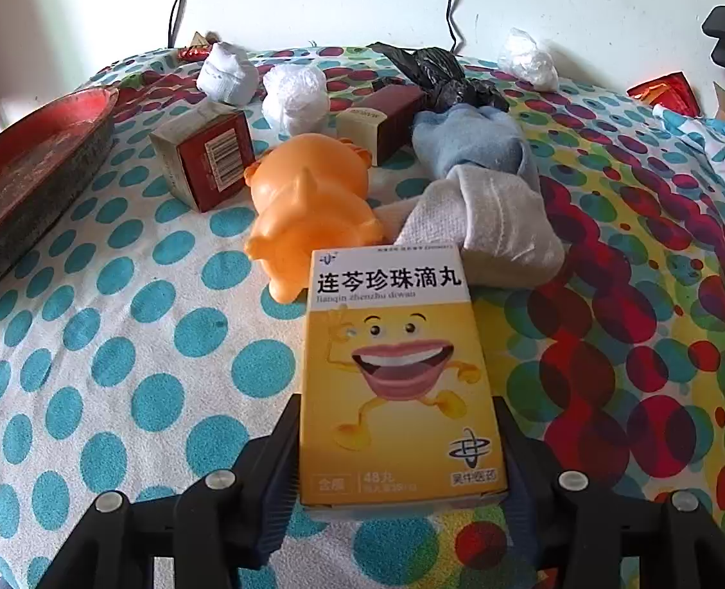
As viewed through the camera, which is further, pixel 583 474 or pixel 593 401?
pixel 593 401

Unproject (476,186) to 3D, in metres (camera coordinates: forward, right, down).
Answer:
(0.136, 0.041, -0.040)

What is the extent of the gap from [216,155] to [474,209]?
0.139 metres

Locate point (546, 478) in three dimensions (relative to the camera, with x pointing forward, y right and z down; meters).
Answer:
(0.072, 0.039, 0.040)

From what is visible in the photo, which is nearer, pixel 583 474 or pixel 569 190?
pixel 583 474

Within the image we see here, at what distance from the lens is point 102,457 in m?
0.118

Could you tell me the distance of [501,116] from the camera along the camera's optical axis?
19.7 cm

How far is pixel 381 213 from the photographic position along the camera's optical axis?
0.488ft

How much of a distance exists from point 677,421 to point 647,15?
16.26 inches

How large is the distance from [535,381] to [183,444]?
0.426 feet

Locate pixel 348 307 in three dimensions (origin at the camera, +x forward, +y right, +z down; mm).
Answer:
(119, -4, 4)

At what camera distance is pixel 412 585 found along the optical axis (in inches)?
3.59

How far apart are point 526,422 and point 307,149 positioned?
13.7 cm

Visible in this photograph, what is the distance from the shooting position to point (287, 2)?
370 millimetres

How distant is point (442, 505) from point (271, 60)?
18.00 inches

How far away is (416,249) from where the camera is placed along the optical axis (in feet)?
0.434

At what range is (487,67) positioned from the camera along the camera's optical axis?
1.141ft

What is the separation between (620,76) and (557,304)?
1.182ft

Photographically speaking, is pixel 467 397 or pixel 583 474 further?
pixel 467 397

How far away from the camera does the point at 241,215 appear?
201 millimetres

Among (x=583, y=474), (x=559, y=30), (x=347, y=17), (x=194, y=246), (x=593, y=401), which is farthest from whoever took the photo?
(x=347, y=17)

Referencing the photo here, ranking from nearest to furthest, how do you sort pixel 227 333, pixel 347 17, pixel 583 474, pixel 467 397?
pixel 583 474, pixel 467 397, pixel 227 333, pixel 347 17

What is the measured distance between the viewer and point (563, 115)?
0.278 metres
